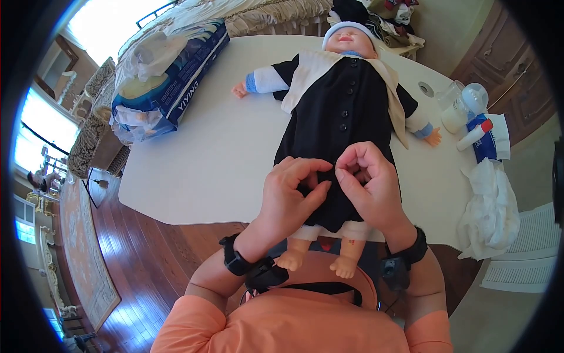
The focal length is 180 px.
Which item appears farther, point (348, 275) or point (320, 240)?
point (320, 240)

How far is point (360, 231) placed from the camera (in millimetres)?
239

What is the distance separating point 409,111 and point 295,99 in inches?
8.96

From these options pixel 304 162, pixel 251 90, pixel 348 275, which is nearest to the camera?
pixel 304 162

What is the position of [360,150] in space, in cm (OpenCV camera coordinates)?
(7.6, -3.5, 18.5)

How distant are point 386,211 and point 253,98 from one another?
0.336 meters

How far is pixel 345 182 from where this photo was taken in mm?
197

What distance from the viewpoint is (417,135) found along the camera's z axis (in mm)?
302

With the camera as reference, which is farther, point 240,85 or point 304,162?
point 240,85

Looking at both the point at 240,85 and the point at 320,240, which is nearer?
the point at 240,85

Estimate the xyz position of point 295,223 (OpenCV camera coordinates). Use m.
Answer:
(0.006, 0.047, 0.205)

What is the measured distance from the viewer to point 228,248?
227mm

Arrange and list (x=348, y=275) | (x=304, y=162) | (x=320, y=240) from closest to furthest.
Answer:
(x=304, y=162), (x=348, y=275), (x=320, y=240)

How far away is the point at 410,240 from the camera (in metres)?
0.182

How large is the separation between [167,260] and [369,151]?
4.469 feet

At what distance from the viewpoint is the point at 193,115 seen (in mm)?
347

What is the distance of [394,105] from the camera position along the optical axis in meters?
0.273

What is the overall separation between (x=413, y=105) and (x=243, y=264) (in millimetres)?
411

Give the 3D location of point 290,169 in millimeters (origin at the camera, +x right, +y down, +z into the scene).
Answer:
(0, -14, 196)

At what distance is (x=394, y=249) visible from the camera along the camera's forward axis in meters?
0.199

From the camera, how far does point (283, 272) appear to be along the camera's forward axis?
0.233m

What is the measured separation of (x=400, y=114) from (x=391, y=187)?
200mm

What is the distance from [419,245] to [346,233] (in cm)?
11.0
